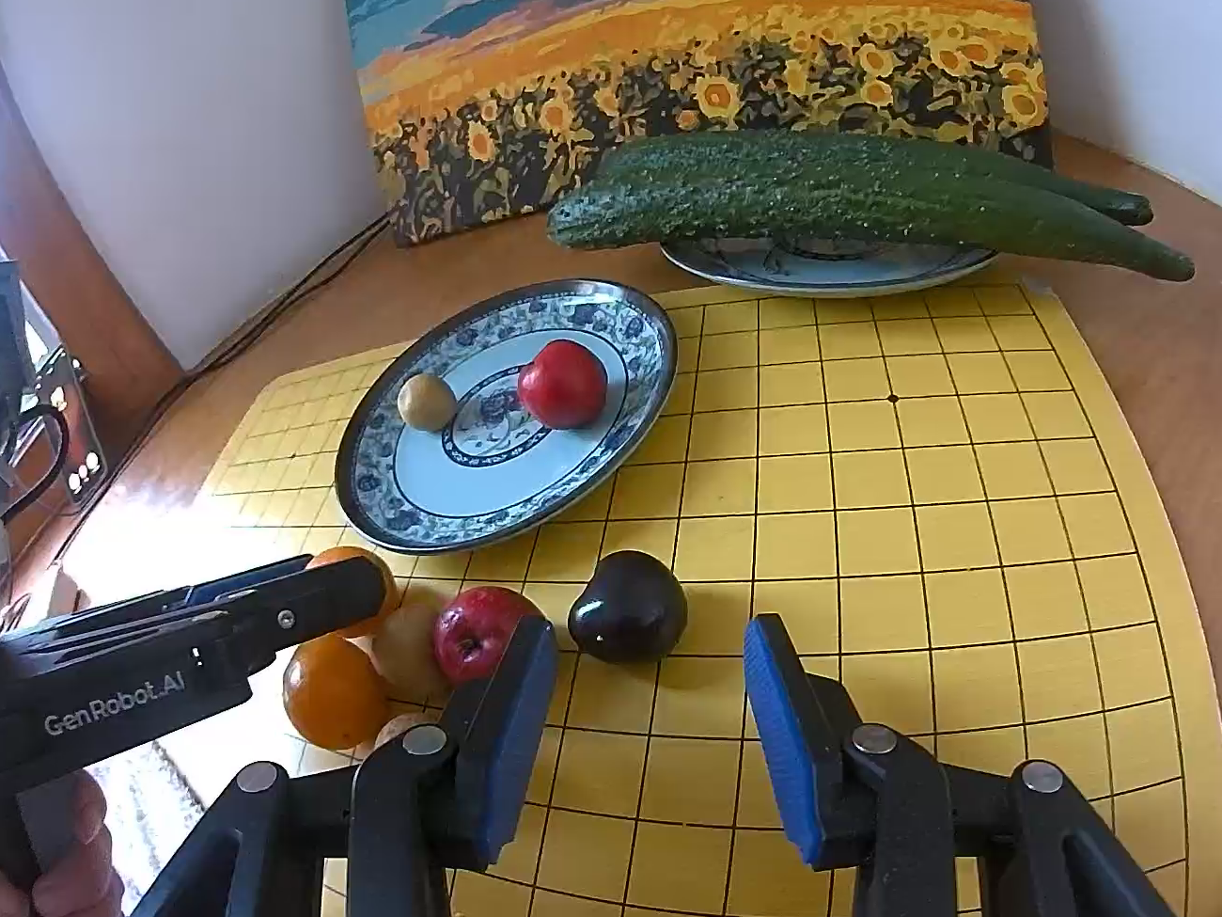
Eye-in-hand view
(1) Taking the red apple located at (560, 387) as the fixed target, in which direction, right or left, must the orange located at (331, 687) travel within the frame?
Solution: right
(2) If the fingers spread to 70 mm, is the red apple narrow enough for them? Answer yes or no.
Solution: yes
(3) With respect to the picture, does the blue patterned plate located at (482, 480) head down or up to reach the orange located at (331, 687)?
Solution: down
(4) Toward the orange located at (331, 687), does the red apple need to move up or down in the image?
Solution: down
